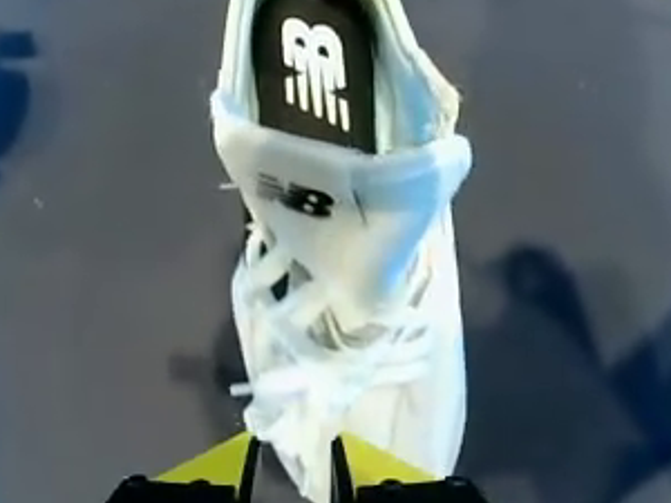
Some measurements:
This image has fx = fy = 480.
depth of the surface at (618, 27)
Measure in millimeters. Close to 261 mm.
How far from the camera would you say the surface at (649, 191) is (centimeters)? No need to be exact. It's 25 cm away.
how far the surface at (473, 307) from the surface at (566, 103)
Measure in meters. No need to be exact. 0.14 m
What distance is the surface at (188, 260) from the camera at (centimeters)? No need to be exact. Somewhere near 25 cm.
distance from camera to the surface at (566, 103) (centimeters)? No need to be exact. I'd estimate 26 cm.
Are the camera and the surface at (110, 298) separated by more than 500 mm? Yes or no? No
